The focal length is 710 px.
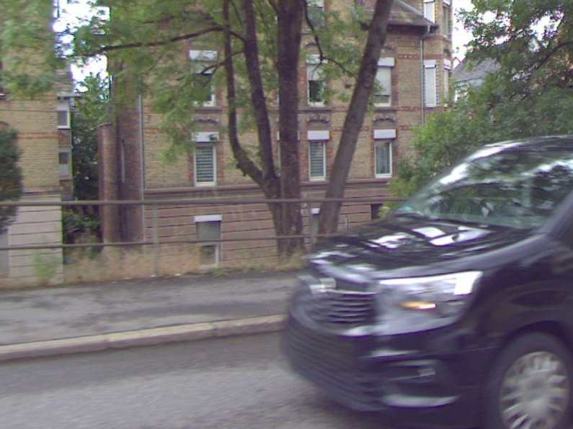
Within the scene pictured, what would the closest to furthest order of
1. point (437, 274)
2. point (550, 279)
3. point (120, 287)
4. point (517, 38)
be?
point (550, 279), point (437, 274), point (120, 287), point (517, 38)

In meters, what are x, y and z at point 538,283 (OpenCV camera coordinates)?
(1.41, 0.37, 3.86)

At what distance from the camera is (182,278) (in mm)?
8294

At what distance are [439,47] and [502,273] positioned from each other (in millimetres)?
30147

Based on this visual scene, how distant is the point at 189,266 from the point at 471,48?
13.1 metres

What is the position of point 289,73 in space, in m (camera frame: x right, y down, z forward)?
(0.07, -2.26, 11.72)

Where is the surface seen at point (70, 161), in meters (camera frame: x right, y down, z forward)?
(-15.47, -3.79, 53.27)

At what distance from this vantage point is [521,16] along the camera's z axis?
16.3 meters

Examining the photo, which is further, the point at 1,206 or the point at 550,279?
the point at 1,206

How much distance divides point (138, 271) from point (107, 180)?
31454 millimetres

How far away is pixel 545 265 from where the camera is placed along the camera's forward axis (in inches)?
154

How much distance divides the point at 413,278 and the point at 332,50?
12.7m

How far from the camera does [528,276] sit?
3852 mm

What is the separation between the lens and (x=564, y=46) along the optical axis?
61.0 feet

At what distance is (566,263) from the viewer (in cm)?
391

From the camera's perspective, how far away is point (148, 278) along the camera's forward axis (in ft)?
27.1

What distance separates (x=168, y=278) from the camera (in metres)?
8.29

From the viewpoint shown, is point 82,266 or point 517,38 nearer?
point 82,266

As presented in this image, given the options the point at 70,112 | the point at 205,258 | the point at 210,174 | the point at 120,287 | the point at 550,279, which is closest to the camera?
the point at 550,279

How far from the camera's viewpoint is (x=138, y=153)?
29.0 metres

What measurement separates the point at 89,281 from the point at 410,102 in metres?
26.5

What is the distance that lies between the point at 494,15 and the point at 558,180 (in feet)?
44.9
